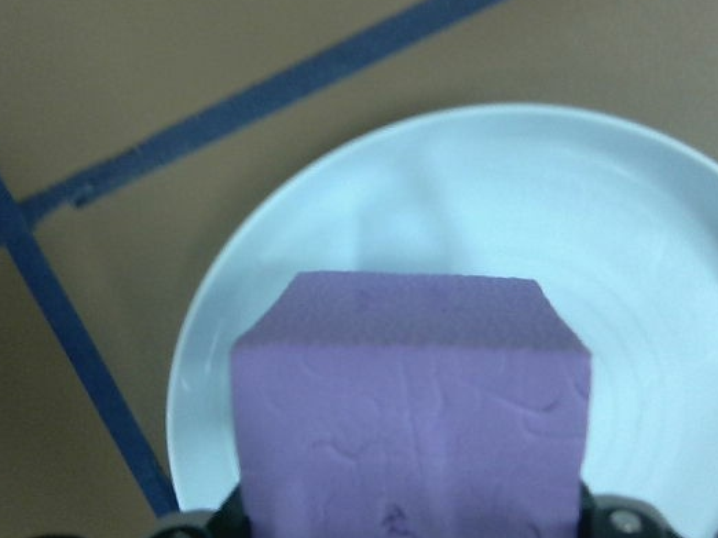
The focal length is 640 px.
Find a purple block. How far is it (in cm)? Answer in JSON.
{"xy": [414, 413], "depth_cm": 11.3}
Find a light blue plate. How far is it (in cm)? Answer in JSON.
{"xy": [682, 317], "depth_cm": 18.9}
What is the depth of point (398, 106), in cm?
18.5
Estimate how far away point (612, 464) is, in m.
0.198
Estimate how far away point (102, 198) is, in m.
0.193
